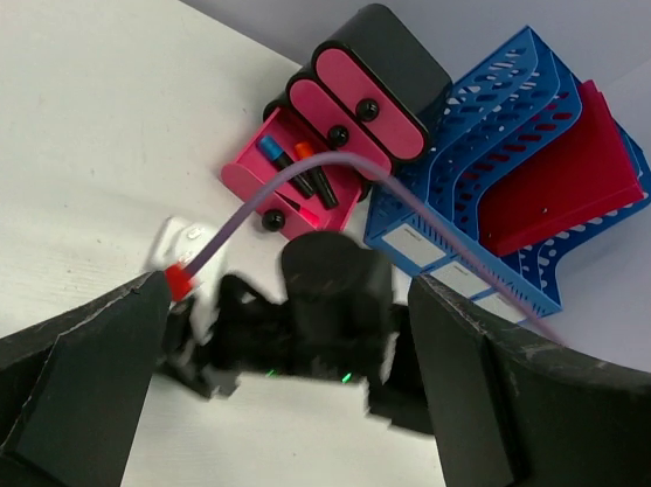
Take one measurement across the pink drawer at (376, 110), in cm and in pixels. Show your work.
True size ≈ 18.1 cm
Endpoints: (320, 53), (419, 154)
Apparent size = sqrt((419 - 320)^2 + (154 - 53)^2) = 141 px
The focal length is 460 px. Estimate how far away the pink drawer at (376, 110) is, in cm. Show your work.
Distance from the camera = focal length * true size / apparent size = 460 * 18.1 / 141 = 59.0 cm
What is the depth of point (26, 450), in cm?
7.5
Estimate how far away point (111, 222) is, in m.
0.47
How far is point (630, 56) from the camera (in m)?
0.85
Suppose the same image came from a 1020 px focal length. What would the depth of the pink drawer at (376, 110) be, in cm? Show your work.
Distance from the camera = focal length * true size / apparent size = 1020 * 18.1 / 141 = 130.9 cm
